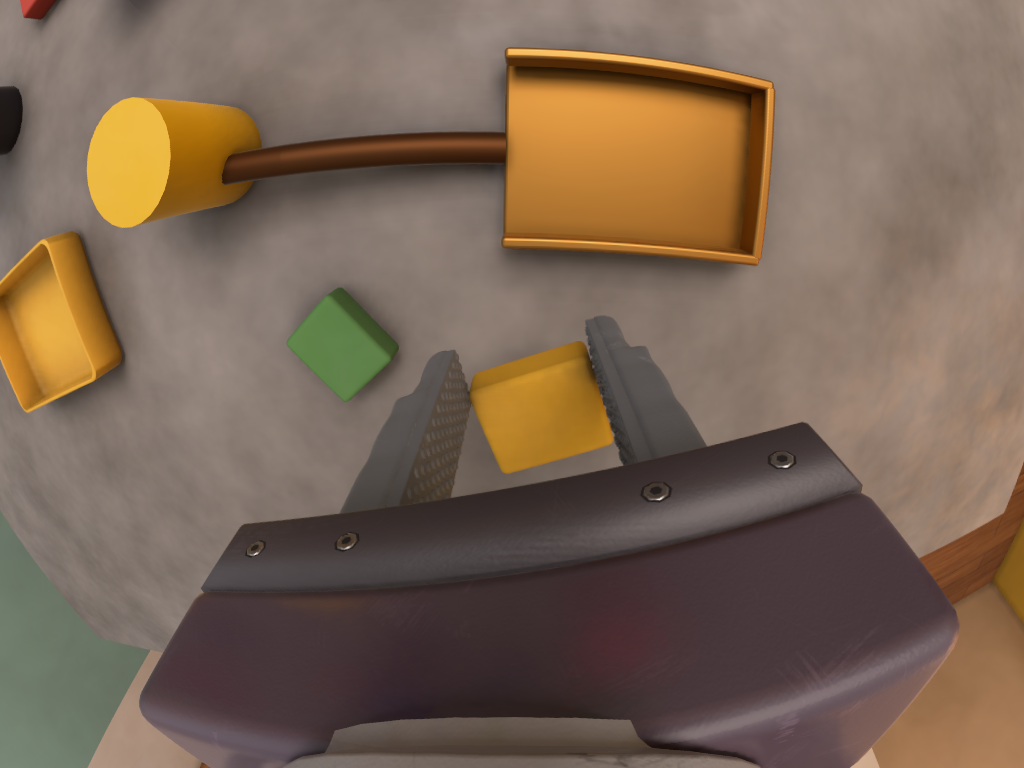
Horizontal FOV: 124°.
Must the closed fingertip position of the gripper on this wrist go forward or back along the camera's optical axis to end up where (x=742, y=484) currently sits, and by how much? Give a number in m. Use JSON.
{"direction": "back", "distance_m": 0.123}

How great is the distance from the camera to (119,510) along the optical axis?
0.344m

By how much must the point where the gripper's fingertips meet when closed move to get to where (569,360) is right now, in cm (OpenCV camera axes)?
(1.6, 0.0, -0.7)

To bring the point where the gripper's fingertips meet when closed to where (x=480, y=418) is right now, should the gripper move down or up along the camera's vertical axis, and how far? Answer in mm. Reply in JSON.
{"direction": "down", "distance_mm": 22}

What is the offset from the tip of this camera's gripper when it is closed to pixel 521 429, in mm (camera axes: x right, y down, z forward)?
(-2, 27, 4)

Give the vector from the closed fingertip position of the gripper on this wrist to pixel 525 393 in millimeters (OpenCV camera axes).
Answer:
(0, 12, -3)

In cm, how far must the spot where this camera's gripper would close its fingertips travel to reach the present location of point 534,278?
7.7

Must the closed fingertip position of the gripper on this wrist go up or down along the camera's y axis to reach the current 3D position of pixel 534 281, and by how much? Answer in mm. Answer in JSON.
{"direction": "up", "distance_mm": 46}

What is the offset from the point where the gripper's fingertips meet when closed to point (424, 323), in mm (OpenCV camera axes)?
(-54, -25, 73)

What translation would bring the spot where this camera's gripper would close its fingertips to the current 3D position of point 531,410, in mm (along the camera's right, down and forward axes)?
(2, 19, 0)

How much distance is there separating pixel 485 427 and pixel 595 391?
0.151 ft

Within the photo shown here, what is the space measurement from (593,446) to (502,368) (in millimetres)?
49

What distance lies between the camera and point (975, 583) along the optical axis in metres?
1.583

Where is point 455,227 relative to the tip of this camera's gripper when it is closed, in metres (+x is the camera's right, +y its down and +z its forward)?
(-0.035, -0.072, 0.050)

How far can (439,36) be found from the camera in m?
0.192

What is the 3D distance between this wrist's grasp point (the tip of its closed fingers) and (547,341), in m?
0.079

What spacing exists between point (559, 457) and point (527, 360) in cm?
4.2

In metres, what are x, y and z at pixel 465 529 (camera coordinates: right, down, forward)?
(-0.007, 0.022, 0.070)

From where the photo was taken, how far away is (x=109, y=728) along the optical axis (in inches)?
36.17

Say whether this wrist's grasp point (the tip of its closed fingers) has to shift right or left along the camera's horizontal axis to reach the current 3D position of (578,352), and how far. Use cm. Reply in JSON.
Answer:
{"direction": "right", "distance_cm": 2.0}
